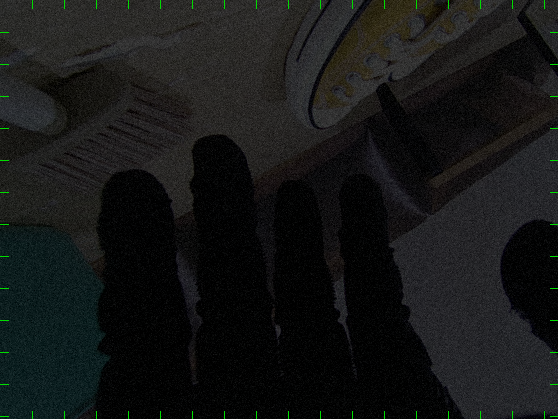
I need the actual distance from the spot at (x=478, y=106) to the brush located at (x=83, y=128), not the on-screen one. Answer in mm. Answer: The spot at (x=478, y=106) and the brush located at (x=83, y=128) are 732 millimetres apart.
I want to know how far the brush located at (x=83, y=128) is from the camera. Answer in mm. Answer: The brush located at (x=83, y=128) sits 159 millimetres from the camera.
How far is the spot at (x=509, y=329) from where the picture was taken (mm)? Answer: Looking through the camera, the spot at (x=509, y=329) is about 551 millimetres away.
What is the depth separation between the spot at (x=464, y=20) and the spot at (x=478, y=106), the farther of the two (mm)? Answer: Subtracting the depth of the spot at (x=464, y=20) from that of the spot at (x=478, y=106) gives 454 millimetres.
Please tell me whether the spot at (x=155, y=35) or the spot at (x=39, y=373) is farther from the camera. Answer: Out of the spot at (x=155, y=35) and the spot at (x=39, y=373), the one further from the camera is the spot at (x=39, y=373).
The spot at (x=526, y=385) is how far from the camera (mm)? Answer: Seen from the camera, the spot at (x=526, y=385) lies at a depth of 530 millimetres.
